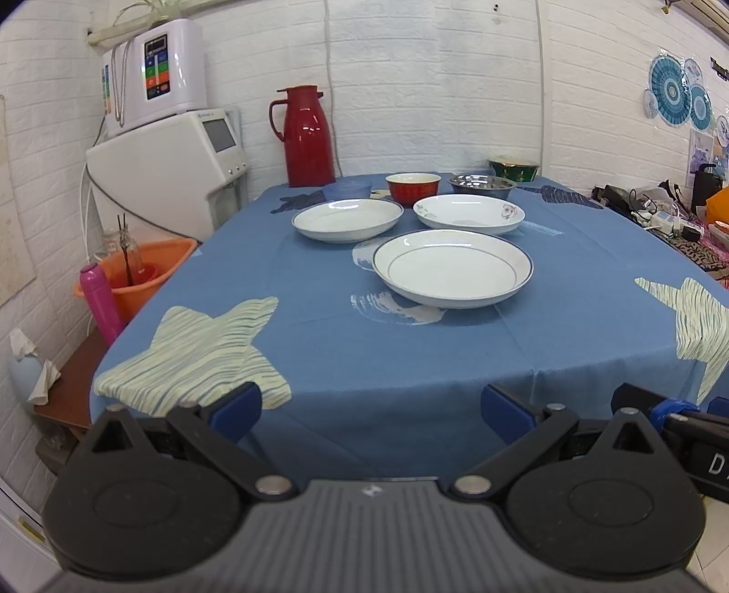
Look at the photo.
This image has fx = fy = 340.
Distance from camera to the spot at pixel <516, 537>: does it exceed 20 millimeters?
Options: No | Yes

Yes

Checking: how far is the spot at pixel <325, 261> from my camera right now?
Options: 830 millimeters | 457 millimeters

457 millimeters

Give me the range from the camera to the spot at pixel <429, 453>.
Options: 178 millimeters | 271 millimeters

271 millimeters

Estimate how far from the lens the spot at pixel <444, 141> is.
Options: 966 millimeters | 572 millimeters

966 millimeters

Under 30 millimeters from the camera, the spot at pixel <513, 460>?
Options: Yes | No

No

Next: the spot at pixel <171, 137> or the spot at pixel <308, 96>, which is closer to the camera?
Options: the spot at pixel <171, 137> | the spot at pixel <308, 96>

the spot at pixel <171, 137>

